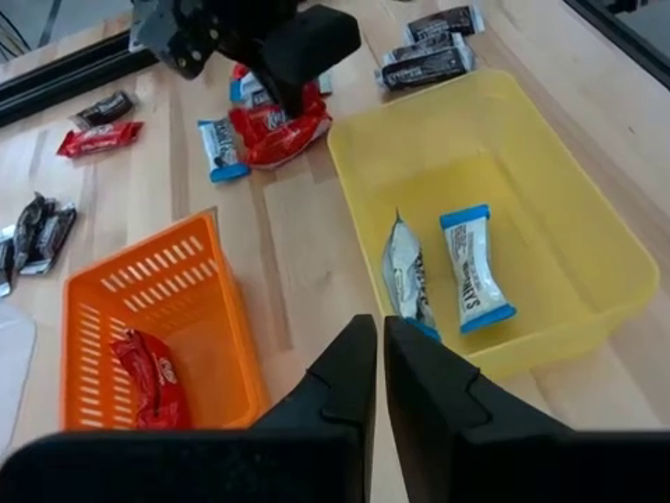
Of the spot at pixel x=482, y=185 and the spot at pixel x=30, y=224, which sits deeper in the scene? The spot at pixel x=30, y=224.
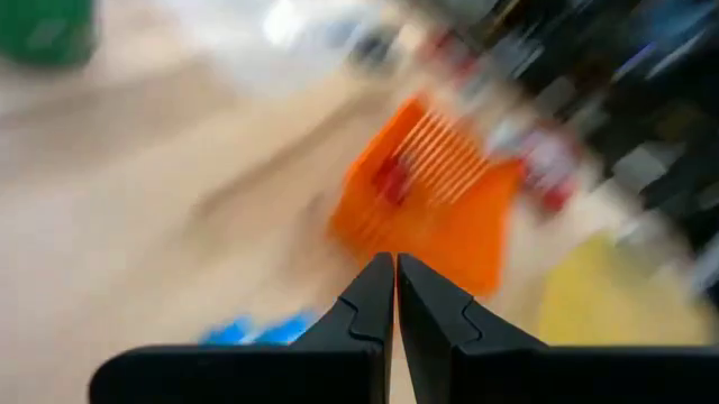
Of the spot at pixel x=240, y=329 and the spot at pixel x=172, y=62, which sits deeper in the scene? The spot at pixel x=172, y=62.
